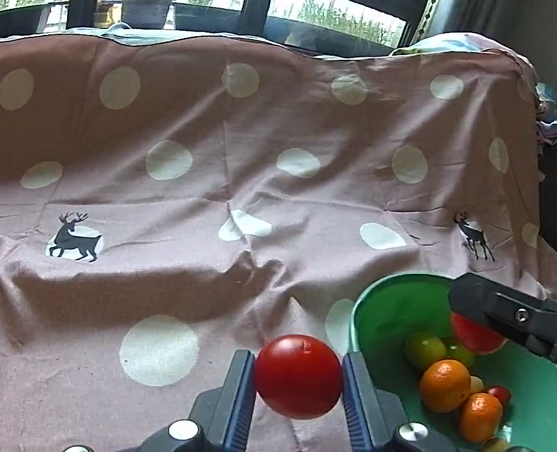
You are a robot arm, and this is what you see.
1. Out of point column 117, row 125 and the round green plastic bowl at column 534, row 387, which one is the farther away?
Point column 117, row 125
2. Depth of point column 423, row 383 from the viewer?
260 millimetres
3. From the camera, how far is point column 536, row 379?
245 millimetres
